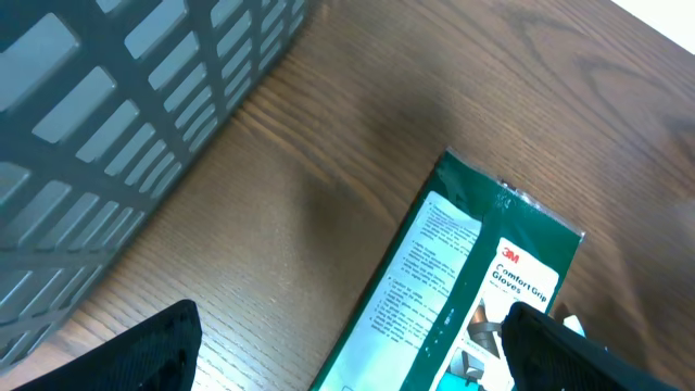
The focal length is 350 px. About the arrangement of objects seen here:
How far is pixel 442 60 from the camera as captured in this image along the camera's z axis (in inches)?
12.97

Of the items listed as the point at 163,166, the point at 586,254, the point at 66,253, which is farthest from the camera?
the point at 586,254

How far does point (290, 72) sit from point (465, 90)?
0.160 meters

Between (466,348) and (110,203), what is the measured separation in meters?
0.245

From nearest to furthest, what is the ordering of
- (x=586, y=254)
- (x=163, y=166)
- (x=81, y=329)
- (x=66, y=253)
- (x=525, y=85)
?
(x=66, y=253) → (x=163, y=166) → (x=81, y=329) → (x=586, y=254) → (x=525, y=85)

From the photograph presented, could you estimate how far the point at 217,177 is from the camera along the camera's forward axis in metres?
0.271

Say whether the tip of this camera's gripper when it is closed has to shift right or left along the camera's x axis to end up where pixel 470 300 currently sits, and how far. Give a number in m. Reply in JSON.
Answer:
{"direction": "right", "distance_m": 0.093}

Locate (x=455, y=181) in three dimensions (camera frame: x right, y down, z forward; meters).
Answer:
(0.090, -0.012, 0.299)

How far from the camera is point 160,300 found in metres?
0.246

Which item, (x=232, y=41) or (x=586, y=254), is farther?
(x=586, y=254)

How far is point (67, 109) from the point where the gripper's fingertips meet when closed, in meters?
0.101

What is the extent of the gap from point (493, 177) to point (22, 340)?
0.331m

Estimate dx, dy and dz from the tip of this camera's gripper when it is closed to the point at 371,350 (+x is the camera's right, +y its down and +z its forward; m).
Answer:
(0.017, 0.075, 0.153)

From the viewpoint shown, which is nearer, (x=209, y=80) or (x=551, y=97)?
(x=209, y=80)

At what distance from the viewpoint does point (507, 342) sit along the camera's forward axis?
0.093 m

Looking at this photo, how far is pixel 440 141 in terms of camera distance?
310mm

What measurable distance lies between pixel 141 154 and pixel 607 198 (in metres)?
0.377

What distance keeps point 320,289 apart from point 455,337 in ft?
0.347

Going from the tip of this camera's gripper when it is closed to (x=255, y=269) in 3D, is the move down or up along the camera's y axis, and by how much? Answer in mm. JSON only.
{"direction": "down", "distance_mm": 21}

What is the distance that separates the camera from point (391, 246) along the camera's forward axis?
27.6 cm

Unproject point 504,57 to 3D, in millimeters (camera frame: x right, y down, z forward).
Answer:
(151, -136, 343)

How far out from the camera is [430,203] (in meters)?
0.287

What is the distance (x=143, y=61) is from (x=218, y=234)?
6.40 inches

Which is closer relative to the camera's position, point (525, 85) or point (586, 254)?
point (586, 254)

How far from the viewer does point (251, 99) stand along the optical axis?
290 millimetres

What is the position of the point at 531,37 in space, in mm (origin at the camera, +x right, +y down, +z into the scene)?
(184, -161, 354)

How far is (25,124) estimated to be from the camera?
93 millimetres
